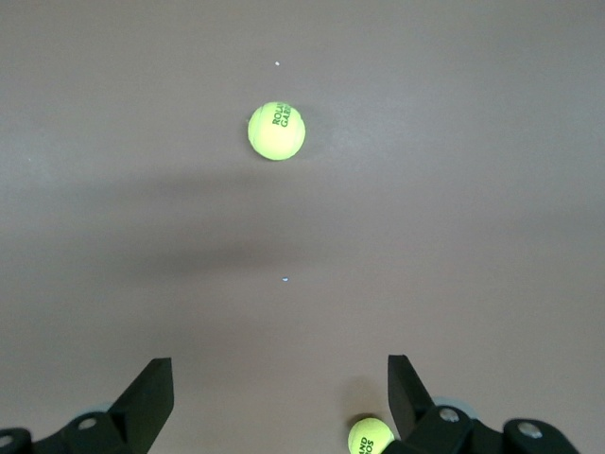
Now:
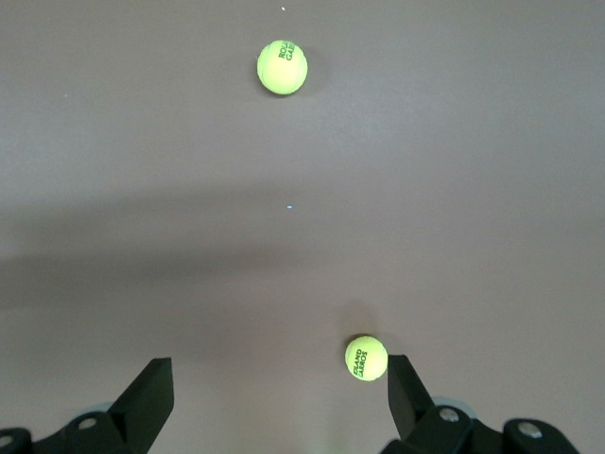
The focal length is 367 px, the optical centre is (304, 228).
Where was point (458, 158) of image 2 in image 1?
[473, 224]
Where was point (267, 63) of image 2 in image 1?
[259, 130]
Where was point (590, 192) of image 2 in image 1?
out of view
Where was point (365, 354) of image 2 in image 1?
[371, 444]
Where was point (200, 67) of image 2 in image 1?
[184, 128]
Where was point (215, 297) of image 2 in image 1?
[202, 378]
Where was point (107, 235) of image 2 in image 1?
[79, 313]
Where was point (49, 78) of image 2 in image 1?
[11, 141]
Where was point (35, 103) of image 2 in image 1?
out of view
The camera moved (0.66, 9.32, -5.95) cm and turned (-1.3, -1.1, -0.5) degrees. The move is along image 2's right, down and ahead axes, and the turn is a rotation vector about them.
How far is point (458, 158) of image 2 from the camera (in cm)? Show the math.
Match in image 1: (473, 224)
Lens distortion: small
With the camera's turn undone = (473, 224) rotated by (1.3, 1.1, 0.5) degrees = (482, 217)
Shift in y = 217 − 158 = 59 px
Pixels from centre = 217 − 228 = -11 px
Depth = (focal length × move down − pixels from centre × move ahead) / shift = (367 × 9.32 − (-11) × (-5.95)) / 59 = (3420.44 − 65.45) / 59 = 3354.99 / 59 = 56.9 cm
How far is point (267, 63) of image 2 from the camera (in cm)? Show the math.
Match in image 1: (259, 130)
Lens distortion: small
With the camera's turn undone = (259, 130) rotated by (1.3, 1.1, 0.5) degrees = (267, 121)
Shift in y = 121 − 63 = 58 px
Pixels from centre = 121 − 228 = -107 px
Depth = (focal length × move down − pixels from centre × move ahead) / shift = (367 × 9.32 − (-107) × (-5.95)) / 58 = (3420.44 − 636.65) / 58 = 2783.79 / 58 = 48.0 cm
